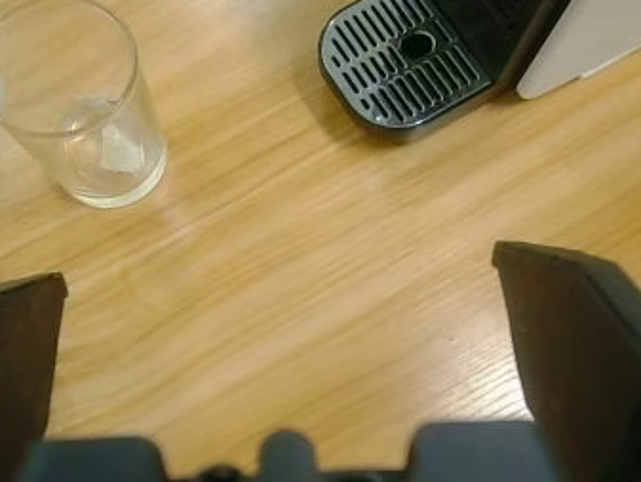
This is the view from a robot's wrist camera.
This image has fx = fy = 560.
The spot at 392,20 appears at a camera distance of 33.6 cm.
Measured in 3D, the distance from the spot at 177,151 to the spot at 571,77 is 22.7 cm.
The camera's distance to the spot at 198,40 comes out to 35.3 cm.
Measured in 3D, the distance from the spot at 497,159 to the spot at 99,86 is 23.2 cm.
The depth of the spot at 193,180 is 32.3 cm.
Seen from the camera, the spot at 177,151 lies at a depth of 32.8 cm.
The distance from the spot at 392,20 to the spot at 193,180 is 14.1 cm.
Along the camera's viewing axis, the spot at 571,77 is 34.6 cm out.
